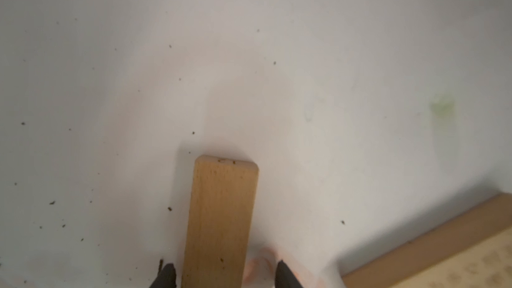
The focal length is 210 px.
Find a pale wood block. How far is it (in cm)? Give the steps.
Location: (224, 181)
Edges: (185, 247), (245, 257)
Apparent size = √((245 − 185)² + (257 − 247)²) = 61 px
Physical size ≈ 2.5 cm
Depth = focal length × physical size / apparent size = 210 × 2.5 / 61 = 8.6 cm
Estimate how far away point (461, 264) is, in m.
0.08
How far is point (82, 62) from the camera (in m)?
0.09
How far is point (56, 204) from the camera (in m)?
0.10
